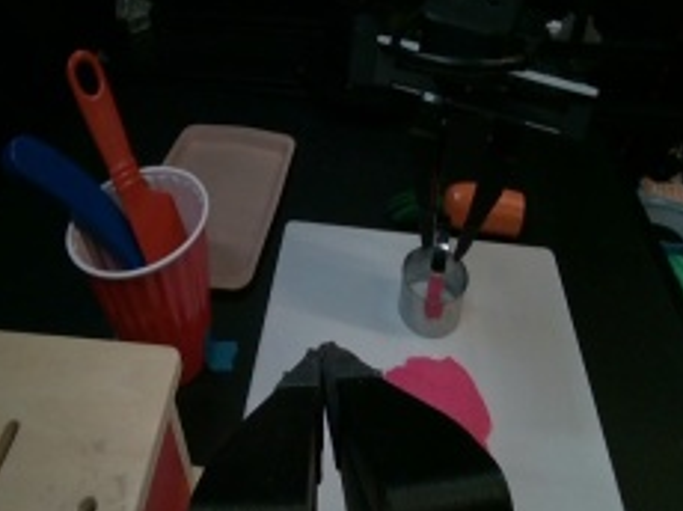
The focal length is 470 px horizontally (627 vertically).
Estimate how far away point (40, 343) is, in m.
0.254
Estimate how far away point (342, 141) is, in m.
0.573
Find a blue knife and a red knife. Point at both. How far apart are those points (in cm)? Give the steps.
Blue knife: at (66, 173), depth ≈ 30.1 cm
Red knife: at (108, 126), depth ≈ 32.0 cm
Difference across the image ≈ 3.4 cm
Depth difference = 32.0 - 30.1 = 1.9 cm
Total distance = √(difference across the image² + depth difference²) = √(3.4² + 1.9²) = 3.9 cm
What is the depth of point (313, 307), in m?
0.416
